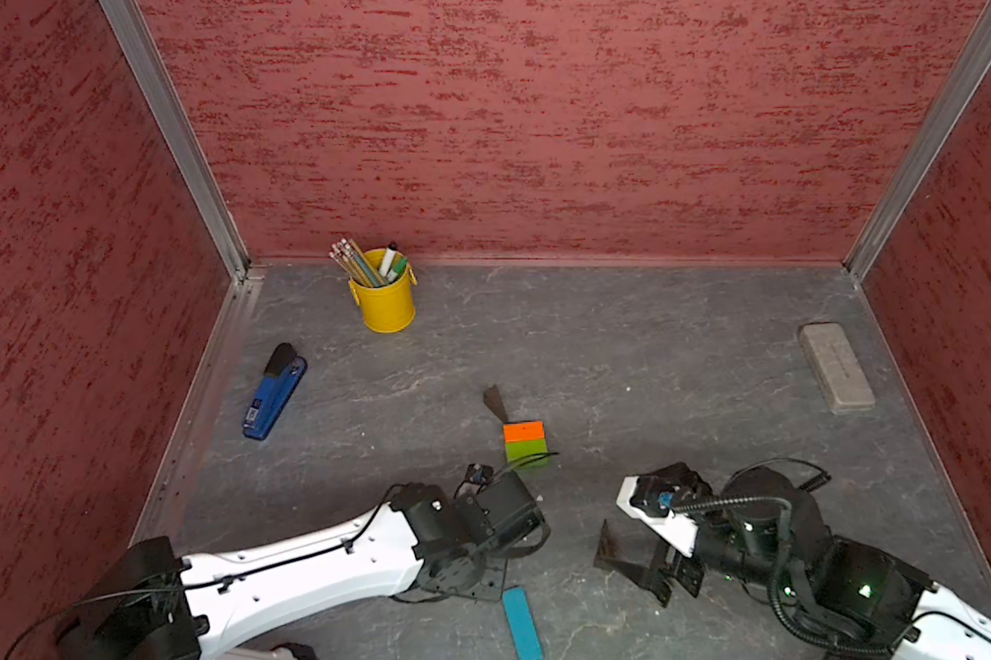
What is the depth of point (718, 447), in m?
1.00
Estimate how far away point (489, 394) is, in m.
1.03
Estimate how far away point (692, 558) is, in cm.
63.7
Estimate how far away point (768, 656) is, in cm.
80.8
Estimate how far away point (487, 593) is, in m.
0.71
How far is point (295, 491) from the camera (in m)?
0.94
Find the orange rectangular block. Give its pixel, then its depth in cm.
(520, 430), 97.7 cm
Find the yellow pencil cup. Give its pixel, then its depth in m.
(387, 308), 1.109 m
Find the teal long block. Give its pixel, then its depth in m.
(517, 605), 0.834 m
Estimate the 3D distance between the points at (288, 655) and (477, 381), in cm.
50.8
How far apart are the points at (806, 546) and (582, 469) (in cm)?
44.5
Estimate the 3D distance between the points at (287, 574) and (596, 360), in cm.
70.4
